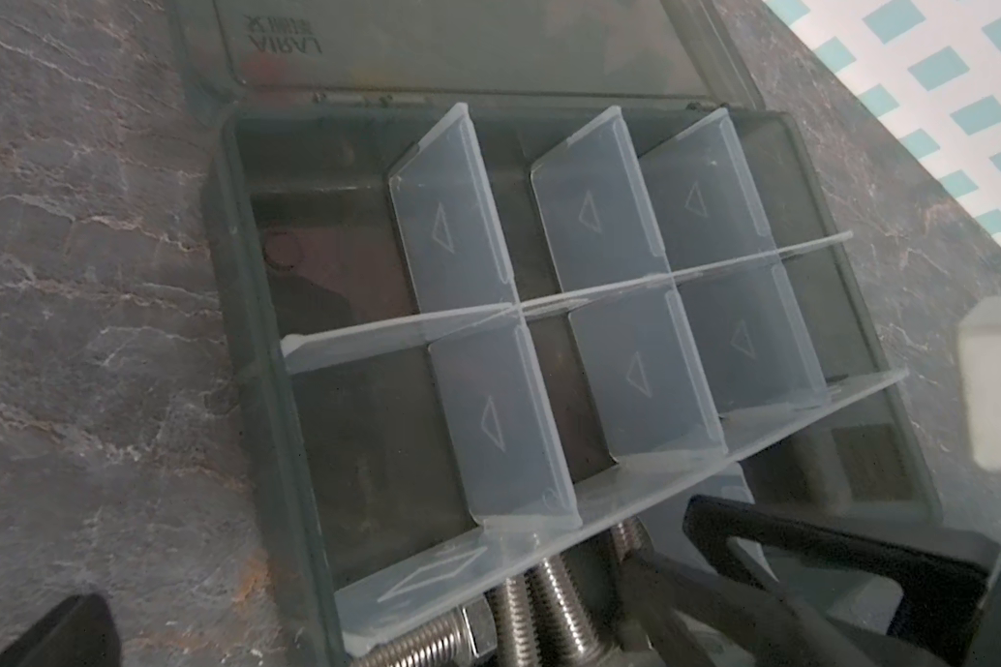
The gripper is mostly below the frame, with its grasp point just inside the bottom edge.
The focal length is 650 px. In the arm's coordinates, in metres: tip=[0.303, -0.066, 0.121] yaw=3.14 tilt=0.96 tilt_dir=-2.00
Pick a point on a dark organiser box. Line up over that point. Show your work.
Dark organiser box: pixel (500, 308)
Spot straight below the gripper: (218, 591)
Error right in the picture ≈ 0.065 m
Error up in the picture ≈ 0.075 m
Picture right, in the arm's axes = (cos(yaw), sin(yaw)) = (cos(3.14), sin(3.14)) = (-1.000, 0.002)
Picture up, in the arm's axes = (-sin(yaw), cos(yaw)) = (-0.002, -1.000)
Move = error right × picture right + error up × picture up = 0.065 × (-1.000, 0.002) + 0.075 × (-0.002, -1.000) = (-0.065, -0.075) m
Goal = tip + move = (0.303, -0.066) + (-0.065, -0.075) = (0.238, -0.141) m
Distance to move = √((-0.065)² + (-0.075)²) = 0.099 m
Lined up before moving (within 0.02 m)? 0.099 ≥ 0.02, so no
